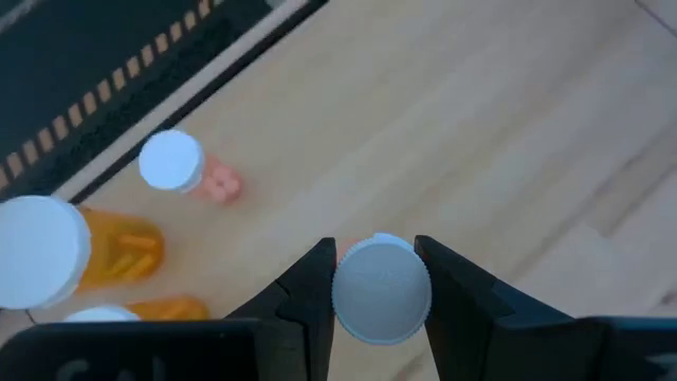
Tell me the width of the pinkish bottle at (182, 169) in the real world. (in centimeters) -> around 2.2 cm
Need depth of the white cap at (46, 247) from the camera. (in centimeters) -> around 13.2 cm
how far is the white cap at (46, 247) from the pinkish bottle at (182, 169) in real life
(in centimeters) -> around 5.9 cm
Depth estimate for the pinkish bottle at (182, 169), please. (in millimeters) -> around 143 mm
